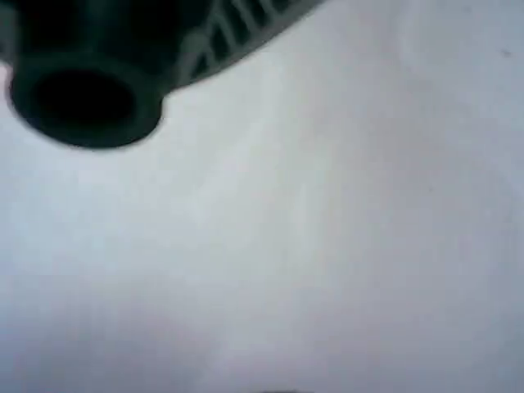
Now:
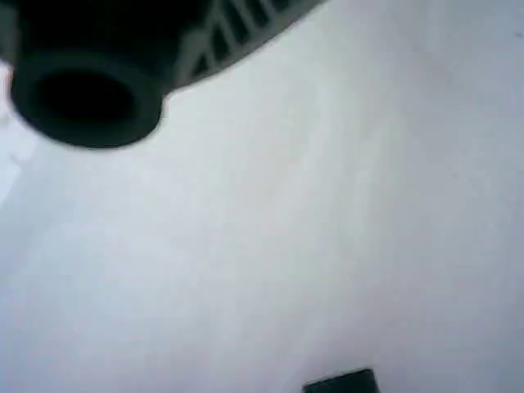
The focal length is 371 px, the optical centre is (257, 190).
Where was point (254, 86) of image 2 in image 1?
[331, 64]
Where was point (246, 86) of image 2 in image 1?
[320, 63]
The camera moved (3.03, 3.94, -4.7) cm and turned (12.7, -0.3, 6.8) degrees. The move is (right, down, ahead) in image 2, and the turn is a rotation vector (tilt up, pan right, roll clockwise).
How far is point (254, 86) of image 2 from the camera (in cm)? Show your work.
Match in image 1: (331, 64)
Lens distortion: small
Corrected for the turn = (331, 64) rotated by (-12.7, 0.3, -6.8) degrees = (319, 143)
Disparity in x = 319 - 254 = 65 px
Pixels from centre = 319 - 257 = 62 px
Depth = (focal length × move right - pixels from centre × move ahead) / disparity = (371 × 3.03 - 62 × (-4.7)) / 65 = (1124.13 - (-291.4)) / 65 = 1415.53 / 65 = 21.8 cm
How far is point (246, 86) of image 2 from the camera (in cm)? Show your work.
Match in image 1: (320, 63)
Lens distortion: small
Corrected for the turn = (320, 63) rotated by (-12.7, 0.3, -6.8) degrees = (309, 143)
Disparity in x = 309 - 246 = 63 px
Pixels from centre = 309 - 257 = 52 px
Depth = (focal length × move right - pixels from centre × move ahead) / disparity = (371 × 3.03 - 52 × (-4.7)) / 63 = (1124.13 - (-244.4)) / 63 = 1368.53 / 63 = 21.7 cm
